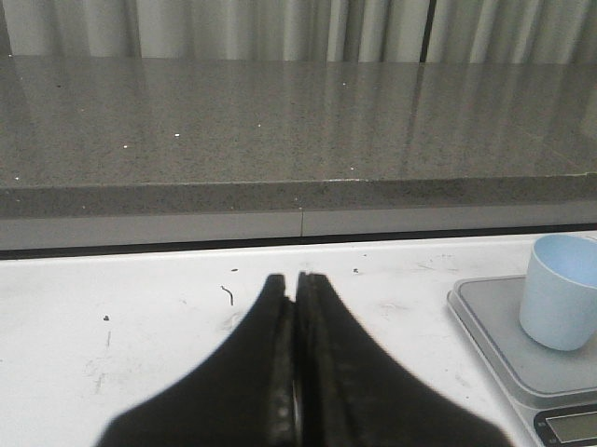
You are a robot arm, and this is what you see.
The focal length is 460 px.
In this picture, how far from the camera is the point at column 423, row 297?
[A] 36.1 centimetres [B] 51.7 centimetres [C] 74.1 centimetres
B

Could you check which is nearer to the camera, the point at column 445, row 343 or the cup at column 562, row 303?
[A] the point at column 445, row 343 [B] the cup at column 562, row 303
B

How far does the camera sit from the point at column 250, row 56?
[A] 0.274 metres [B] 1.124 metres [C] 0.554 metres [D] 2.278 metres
B

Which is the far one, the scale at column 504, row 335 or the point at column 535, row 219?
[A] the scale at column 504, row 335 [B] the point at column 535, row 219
B

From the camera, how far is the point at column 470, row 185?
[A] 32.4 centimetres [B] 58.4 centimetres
B

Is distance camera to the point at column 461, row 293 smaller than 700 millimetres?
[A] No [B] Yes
B

